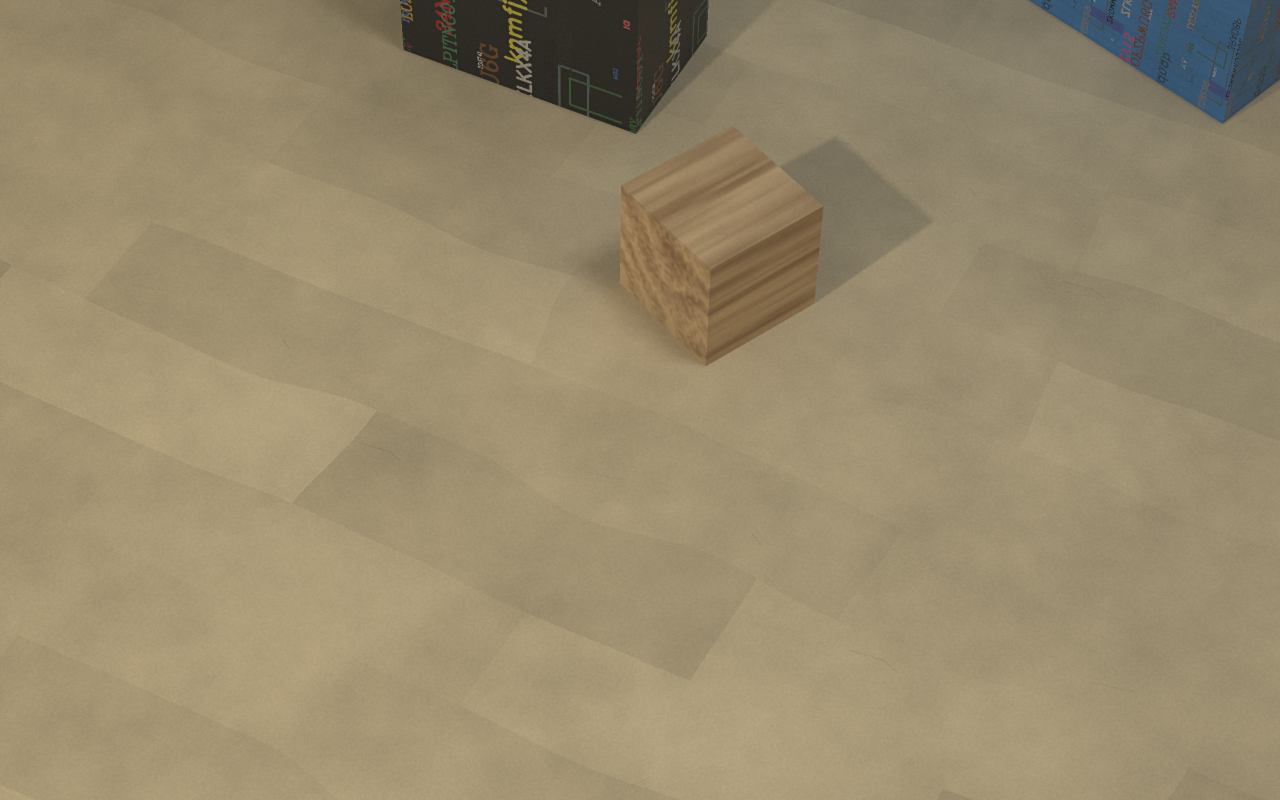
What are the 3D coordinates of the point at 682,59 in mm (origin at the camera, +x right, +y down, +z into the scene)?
(17, -132, 1077)

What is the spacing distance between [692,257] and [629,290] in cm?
5.8

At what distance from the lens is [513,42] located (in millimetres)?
1054

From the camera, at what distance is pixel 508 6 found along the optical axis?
104.1 centimetres

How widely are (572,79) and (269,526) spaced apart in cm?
22.6

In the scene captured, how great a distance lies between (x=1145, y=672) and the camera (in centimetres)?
90.0

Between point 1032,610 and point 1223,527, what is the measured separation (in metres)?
0.077

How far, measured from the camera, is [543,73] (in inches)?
41.66

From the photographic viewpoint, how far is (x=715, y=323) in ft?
3.178

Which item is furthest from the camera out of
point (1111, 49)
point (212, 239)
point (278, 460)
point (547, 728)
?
point (1111, 49)

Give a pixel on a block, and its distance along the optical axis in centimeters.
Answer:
[719,244], 95.2 centimeters

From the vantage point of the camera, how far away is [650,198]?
966mm

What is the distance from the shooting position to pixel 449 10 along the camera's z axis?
105.8 cm

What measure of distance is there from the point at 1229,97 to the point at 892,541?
0.812ft

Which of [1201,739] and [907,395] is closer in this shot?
[1201,739]

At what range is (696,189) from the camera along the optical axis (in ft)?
3.181

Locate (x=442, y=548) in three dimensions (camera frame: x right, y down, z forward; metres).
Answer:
(-0.066, 0.050, 0.929)

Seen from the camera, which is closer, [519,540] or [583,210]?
[519,540]
